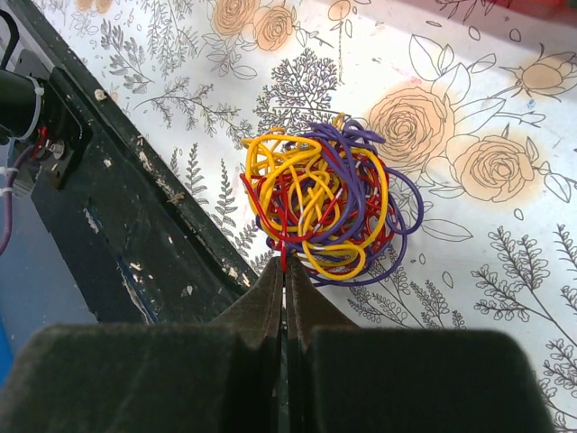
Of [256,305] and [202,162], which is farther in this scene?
[202,162]

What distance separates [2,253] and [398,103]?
465 mm

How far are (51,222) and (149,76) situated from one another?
0.602 feet

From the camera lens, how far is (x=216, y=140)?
22.8 cm

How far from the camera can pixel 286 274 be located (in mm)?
124

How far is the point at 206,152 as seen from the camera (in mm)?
231

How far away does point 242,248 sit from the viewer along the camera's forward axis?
208mm

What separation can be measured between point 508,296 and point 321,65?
0.141 meters

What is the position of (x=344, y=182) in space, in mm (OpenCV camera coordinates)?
(20, -13, 124)

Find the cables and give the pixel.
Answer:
[325,212]

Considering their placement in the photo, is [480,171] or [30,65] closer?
[480,171]

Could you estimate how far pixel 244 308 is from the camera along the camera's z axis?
9.1cm

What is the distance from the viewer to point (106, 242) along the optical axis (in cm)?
28.9

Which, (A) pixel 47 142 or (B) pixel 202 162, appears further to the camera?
(A) pixel 47 142

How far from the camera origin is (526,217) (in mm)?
134

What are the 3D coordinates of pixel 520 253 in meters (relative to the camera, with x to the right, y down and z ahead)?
(0.088, 0.013, 0.134)

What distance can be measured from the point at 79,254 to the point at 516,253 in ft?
1.065

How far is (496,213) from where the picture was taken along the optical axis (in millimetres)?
139
